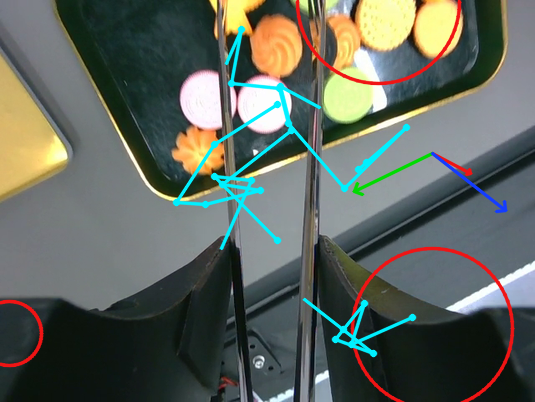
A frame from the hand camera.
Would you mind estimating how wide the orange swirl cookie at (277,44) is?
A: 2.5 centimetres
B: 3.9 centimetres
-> B
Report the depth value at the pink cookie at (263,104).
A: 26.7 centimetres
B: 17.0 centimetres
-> A
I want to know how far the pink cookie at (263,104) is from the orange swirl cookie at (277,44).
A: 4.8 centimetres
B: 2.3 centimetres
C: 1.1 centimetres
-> A
